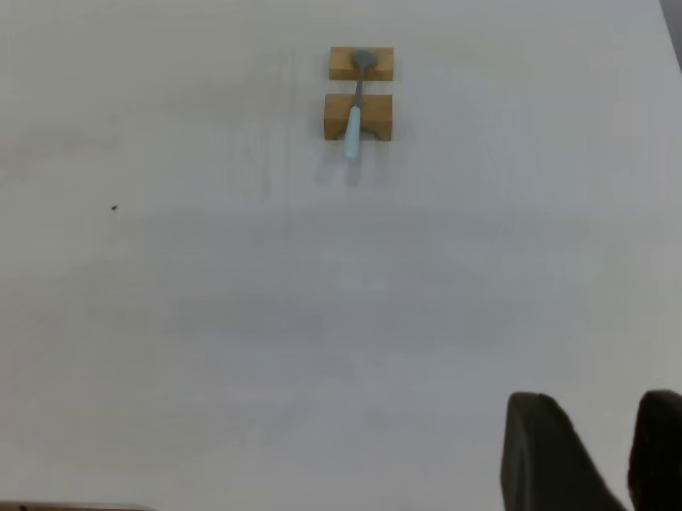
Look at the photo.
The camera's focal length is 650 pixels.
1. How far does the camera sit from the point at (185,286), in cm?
From the viewpoint of this photo, the point at (185,286) is 52.0 centimetres away.
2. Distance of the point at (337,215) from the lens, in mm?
In camera coordinates, the point at (337,215) has a depth of 552 millimetres.
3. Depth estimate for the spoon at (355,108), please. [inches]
The spoon at (355,108) is at a depth of 22.3 inches.
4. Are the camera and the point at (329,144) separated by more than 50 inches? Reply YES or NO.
NO.
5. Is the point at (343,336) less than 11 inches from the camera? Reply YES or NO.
NO.
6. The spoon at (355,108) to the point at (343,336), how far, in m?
Taking depth into account, the spoon at (355,108) and the point at (343,336) are 0.204 metres apart.
